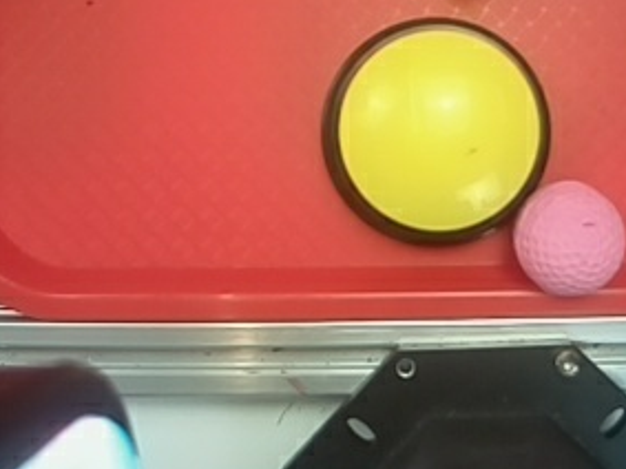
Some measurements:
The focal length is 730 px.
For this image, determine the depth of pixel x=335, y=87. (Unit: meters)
0.267 meters
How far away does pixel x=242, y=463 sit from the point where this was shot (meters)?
0.307 meters
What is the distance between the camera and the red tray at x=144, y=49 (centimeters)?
29.7 centimeters
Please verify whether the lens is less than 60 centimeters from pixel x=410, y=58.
Yep
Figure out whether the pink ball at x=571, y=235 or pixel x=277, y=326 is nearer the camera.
The pink ball at x=571, y=235
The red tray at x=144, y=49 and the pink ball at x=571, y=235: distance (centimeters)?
18.2 centimeters
